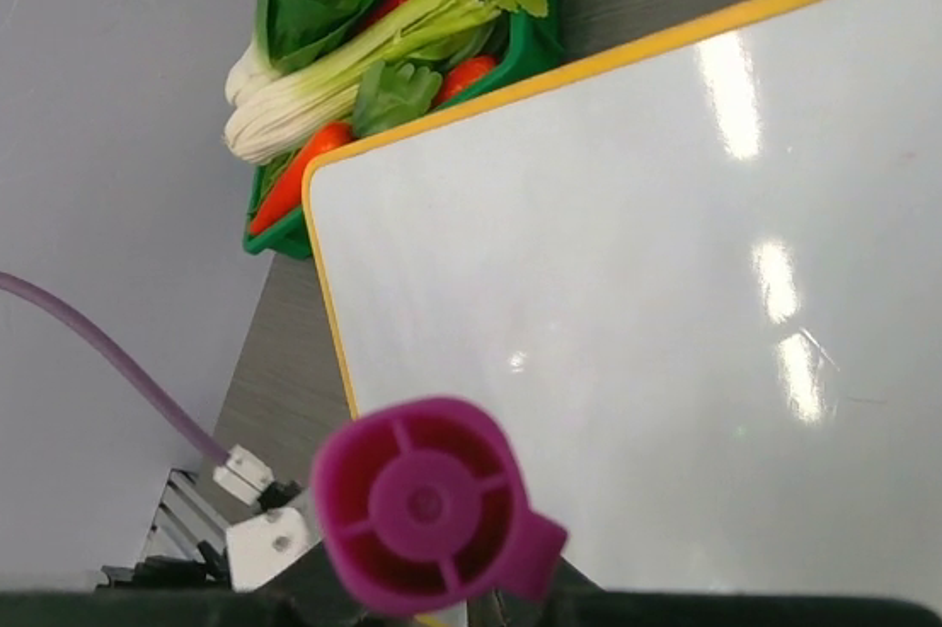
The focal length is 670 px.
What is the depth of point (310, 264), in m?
0.690
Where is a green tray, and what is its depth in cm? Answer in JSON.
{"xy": [537, 51], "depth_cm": 44.9}
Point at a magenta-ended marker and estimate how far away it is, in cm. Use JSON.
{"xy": [430, 523], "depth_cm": 6.5}
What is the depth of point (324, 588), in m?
0.081
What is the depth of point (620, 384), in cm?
24.4
